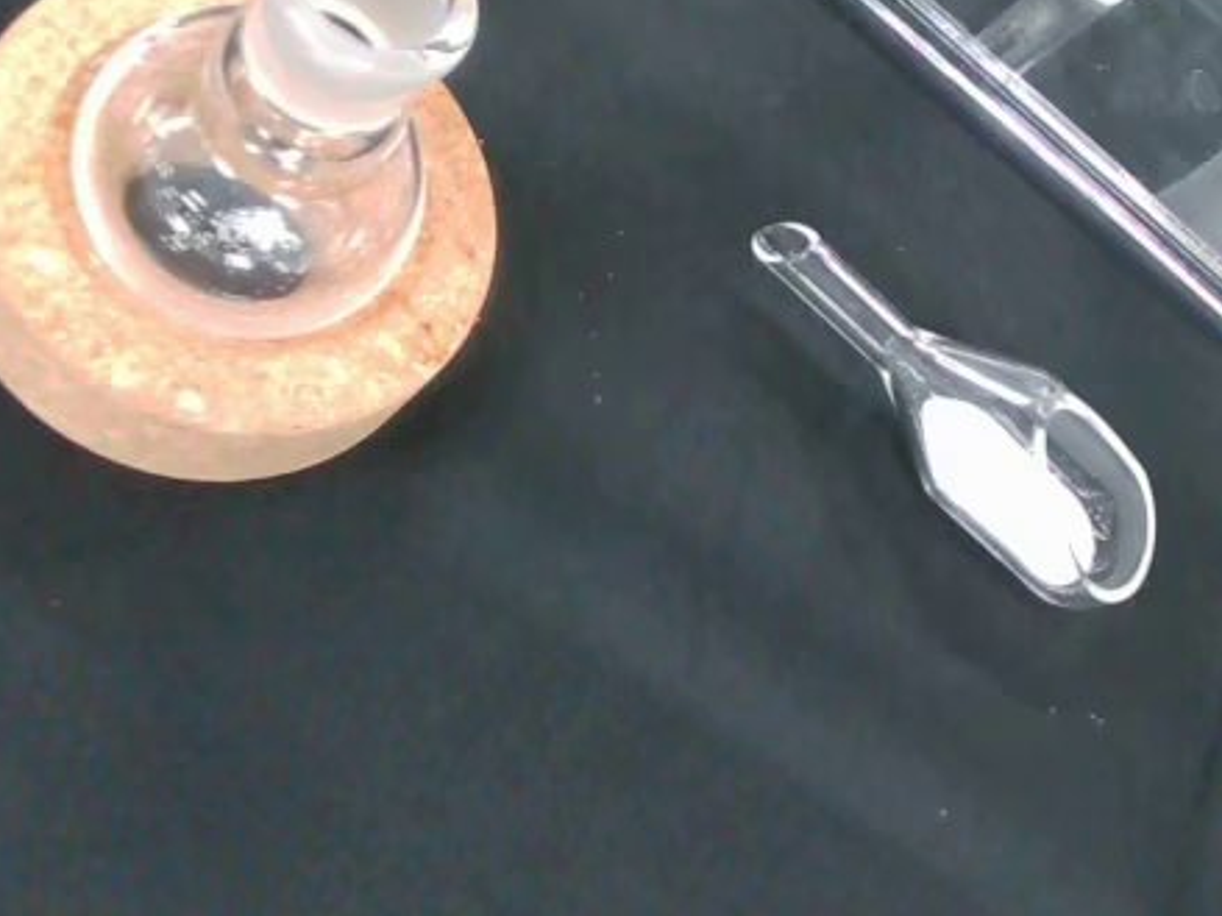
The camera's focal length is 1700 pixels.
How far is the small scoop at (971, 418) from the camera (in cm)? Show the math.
Real span ≈ 10.7 cm
Edge pixels: (764, 229), (1143, 574)
Span in the image = sqrt((1143 - 764)^2 + (574 - 229)^2) = 513 px
Distance = focal length * real span / span in the image = 1700 * 10.7 / 513 = 35.5 cm
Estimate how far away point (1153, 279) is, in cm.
40.6
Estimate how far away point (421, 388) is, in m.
0.276
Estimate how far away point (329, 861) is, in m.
0.268
